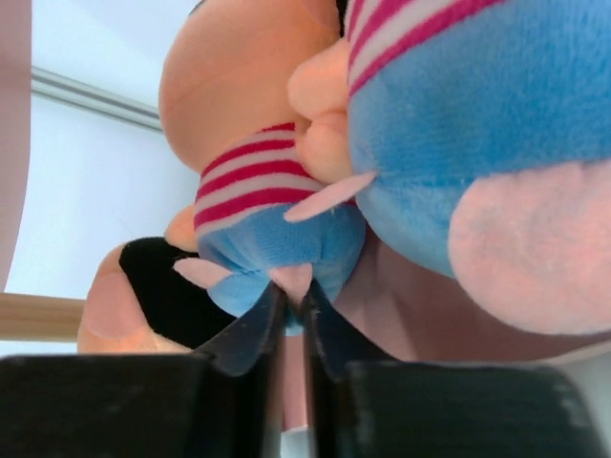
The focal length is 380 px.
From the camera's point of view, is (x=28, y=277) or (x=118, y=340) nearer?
(x=118, y=340)

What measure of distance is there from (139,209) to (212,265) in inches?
19.75

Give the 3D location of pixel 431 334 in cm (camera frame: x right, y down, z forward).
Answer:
(4.8, 3.9, 14.3)

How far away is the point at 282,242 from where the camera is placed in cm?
13.2

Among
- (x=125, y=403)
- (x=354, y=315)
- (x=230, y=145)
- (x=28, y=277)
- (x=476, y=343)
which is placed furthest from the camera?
(x=28, y=277)

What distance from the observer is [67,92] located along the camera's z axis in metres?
0.559

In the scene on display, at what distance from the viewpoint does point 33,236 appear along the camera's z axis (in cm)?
51.4

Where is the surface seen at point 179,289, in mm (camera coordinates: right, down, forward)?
(-60, 27, 176)

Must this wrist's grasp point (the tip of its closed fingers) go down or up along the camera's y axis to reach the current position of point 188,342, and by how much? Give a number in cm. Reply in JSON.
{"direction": "down", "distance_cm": 3.0}

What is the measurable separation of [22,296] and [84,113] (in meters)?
0.446

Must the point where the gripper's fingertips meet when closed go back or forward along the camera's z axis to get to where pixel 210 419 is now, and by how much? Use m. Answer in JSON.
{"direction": "back", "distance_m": 0.117}

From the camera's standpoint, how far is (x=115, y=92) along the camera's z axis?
1.920ft

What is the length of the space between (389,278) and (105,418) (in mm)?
142

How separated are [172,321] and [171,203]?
0.486 meters

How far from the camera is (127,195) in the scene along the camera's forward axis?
58.8cm

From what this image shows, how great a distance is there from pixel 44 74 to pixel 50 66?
0.016 meters

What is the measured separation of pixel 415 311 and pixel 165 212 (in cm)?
54.2

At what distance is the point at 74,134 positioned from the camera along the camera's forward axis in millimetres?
564

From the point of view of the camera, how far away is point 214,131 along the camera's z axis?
15.2 centimetres

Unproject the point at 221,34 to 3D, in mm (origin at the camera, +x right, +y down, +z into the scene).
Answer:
(-30, -71, 134)

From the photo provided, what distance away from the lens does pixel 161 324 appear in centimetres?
17.1

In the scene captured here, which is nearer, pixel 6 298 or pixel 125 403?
pixel 125 403

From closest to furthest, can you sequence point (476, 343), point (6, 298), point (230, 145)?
point (476, 343) → point (230, 145) → point (6, 298)

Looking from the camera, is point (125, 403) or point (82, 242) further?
point (82, 242)

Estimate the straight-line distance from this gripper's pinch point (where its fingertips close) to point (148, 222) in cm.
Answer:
51.3

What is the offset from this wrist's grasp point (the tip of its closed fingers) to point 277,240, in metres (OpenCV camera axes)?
(-0.006, -0.017, -0.017)

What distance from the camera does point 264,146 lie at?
14.2cm
